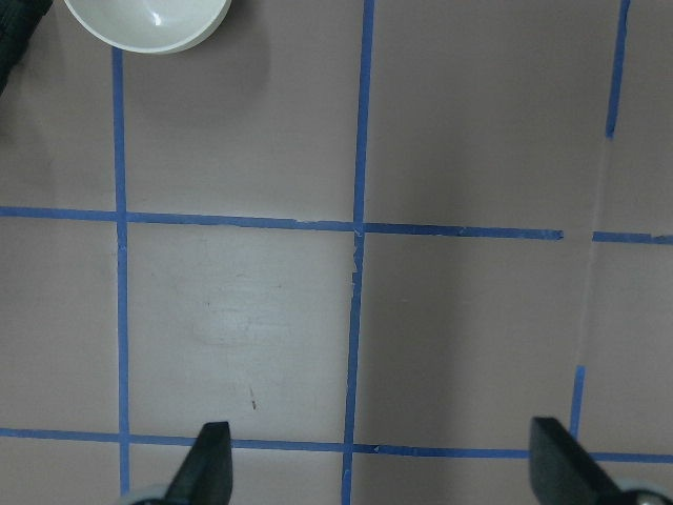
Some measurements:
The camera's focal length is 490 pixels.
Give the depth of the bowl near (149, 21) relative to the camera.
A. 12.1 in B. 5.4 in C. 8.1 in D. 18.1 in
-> D
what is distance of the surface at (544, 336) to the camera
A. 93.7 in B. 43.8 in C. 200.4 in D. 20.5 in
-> D
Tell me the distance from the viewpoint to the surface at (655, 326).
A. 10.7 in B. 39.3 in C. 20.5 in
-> C
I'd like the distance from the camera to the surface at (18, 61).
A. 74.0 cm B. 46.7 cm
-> B
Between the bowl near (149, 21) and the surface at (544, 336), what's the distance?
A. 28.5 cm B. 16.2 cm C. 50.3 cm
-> C
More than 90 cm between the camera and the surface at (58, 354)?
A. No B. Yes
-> A
